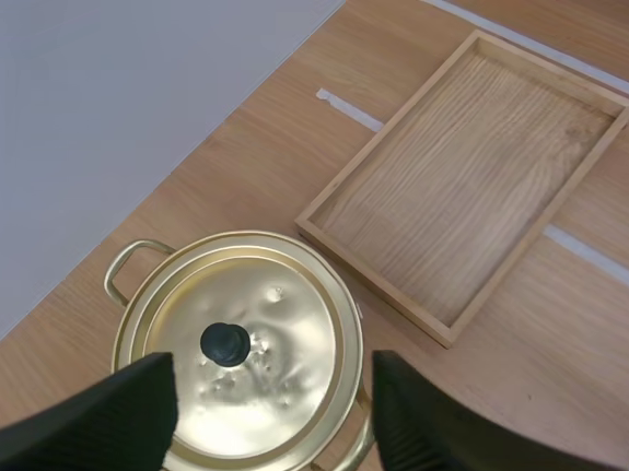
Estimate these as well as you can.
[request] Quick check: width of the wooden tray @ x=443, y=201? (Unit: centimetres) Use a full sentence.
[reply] The estimated width of the wooden tray @ x=443, y=201 is 15.8 cm.
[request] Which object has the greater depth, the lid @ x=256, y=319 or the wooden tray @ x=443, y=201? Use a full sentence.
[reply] Between the wooden tray @ x=443, y=201 and the lid @ x=256, y=319, the one that lies farther from the camera is the wooden tray.
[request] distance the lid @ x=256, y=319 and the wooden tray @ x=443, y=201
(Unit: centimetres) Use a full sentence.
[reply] As the crow flies, the lid @ x=256, y=319 to the wooden tray @ x=443, y=201 is 19.2 cm.
